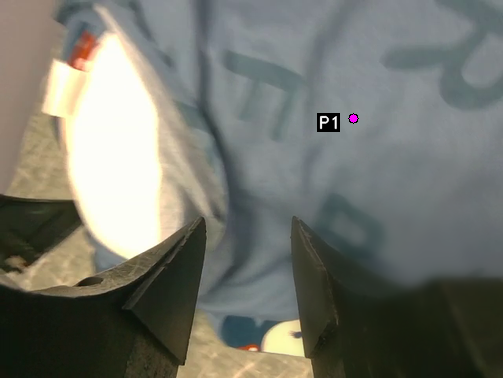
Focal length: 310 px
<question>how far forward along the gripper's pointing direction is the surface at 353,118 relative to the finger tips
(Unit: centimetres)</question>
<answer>around 4.3 centimetres</answer>
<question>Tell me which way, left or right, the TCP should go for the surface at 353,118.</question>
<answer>right</answer>
